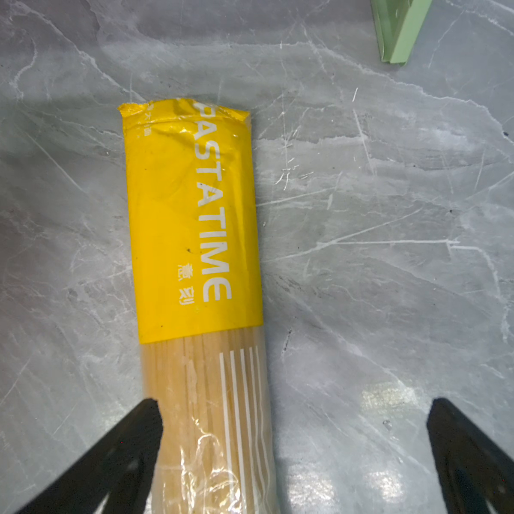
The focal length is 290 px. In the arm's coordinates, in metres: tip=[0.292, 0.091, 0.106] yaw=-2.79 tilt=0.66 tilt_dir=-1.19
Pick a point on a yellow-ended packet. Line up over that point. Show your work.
Yellow-ended packet: pixel (194, 223)
Going straight down, the gripper lands at: (298, 361)
Error right in the picture ≈ -0.059 m
Error up in the picture ≈ 0.077 m
Picture right, in the arm's axes = (cos(yaw), sin(yaw)) = (cos(-2.79), sin(-2.79)) = (-0.939, -0.344)
Picture up, in the arm's axes = (-sin(yaw), cos(yaw)) = (0.344, -0.939)
Move = error right * picture right + error up * picture up = -0.059 * (-0.939, -0.344) + 0.077 * (0.344, -0.939) = (0.082, -0.052) m
New position = tip + move = (0.292, 0.091) + (0.082, -0.052) = (0.374, 0.039) m
Length of the move = sqrt(0.082^2 + (-0.052)^2) = 0.097 m
Already lined up (within 0.02 m)? 0.097 >= 0.02, so no
